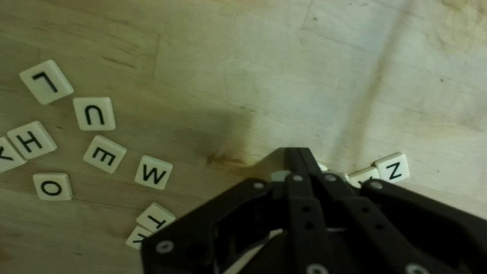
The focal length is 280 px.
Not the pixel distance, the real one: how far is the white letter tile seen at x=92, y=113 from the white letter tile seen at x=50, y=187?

About 58 mm

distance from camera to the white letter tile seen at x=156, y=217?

About 184 mm

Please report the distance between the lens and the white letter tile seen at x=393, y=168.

About 180 mm

